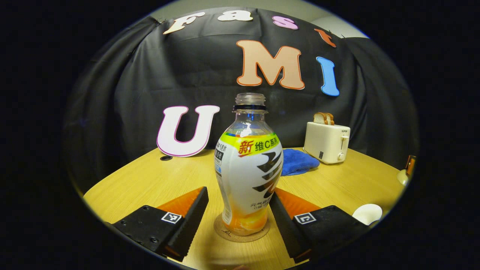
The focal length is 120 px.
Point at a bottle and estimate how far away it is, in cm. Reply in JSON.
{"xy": [249, 152], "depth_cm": 8.3}
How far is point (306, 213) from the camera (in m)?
0.07
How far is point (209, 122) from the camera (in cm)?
52.0
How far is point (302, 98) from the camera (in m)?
0.55
